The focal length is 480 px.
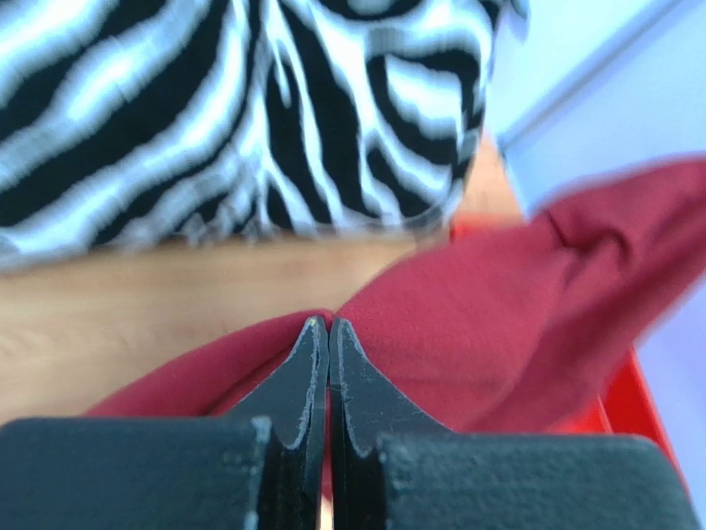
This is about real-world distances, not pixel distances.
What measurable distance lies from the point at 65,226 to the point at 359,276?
1.218 ft

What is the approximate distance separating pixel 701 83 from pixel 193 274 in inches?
30.03

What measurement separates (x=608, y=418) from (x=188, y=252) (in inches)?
26.24

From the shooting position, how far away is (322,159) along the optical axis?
526 mm

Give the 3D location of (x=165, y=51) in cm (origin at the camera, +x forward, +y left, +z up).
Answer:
(40.7, 16.1, 18.2)

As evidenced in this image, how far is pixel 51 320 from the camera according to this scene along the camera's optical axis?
0.48 m

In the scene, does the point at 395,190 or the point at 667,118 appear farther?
the point at 667,118

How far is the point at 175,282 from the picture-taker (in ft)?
1.82

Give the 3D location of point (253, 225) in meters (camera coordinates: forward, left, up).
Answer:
(0.541, 0.112, 0.044)

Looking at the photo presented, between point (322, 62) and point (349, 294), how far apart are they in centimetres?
30.1

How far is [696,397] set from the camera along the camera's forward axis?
75.1 centimetres

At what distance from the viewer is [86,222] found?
0.44m

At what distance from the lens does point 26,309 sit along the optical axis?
0.47 meters

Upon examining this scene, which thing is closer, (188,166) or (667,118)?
(188,166)

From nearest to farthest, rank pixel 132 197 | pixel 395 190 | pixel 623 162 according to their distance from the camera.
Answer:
1. pixel 132 197
2. pixel 395 190
3. pixel 623 162

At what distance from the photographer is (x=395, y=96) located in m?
0.53

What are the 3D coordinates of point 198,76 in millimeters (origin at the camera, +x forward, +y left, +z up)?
(427, 138, 168)

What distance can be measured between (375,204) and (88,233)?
32.4cm

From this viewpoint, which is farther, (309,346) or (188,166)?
(188,166)

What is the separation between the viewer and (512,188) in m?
0.92

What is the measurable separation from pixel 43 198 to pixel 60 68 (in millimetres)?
111

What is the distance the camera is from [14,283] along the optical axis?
479mm

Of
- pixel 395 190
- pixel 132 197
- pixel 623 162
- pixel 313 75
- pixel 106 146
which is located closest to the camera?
pixel 106 146
